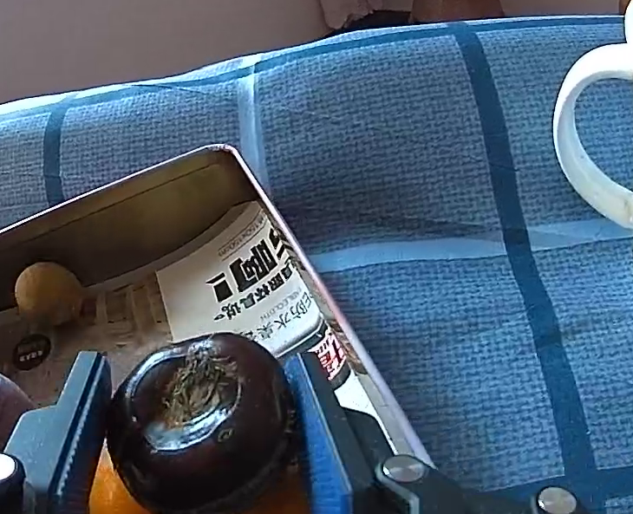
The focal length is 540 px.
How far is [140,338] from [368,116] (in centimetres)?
13.0

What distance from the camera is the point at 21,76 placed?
1151 millimetres

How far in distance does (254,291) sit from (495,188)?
0.348 feet

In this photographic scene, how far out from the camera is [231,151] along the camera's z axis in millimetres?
201

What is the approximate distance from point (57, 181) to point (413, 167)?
17.0cm

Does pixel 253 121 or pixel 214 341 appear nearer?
pixel 214 341

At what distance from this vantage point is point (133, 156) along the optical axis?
0.236m

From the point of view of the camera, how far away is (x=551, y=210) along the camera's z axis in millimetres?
205

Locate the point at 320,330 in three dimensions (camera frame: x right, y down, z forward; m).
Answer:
(0.002, 0.024, 0.176)

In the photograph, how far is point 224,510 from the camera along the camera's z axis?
9.2cm

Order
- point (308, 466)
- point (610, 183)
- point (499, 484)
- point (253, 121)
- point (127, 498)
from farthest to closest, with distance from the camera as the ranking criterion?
point (253, 121) → point (610, 183) → point (499, 484) → point (127, 498) → point (308, 466)

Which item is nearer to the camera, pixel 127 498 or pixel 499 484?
pixel 127 498

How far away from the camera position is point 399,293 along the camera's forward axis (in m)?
0.196

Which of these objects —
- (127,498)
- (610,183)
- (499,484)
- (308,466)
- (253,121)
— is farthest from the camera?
(253,121)

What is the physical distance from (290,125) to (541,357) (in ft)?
0.454

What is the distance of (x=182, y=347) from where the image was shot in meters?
0.106

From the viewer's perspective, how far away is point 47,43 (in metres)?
1.187

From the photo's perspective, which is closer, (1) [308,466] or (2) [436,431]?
(1) [308,466]

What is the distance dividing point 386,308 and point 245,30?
6.067 feet

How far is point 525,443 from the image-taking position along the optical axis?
5.71 inches

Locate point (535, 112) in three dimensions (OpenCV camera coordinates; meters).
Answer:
(0.095, -0.058, 0.206)

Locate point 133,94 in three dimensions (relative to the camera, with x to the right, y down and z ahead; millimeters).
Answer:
(-90, -82, 247)

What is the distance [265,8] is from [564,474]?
202.7cm
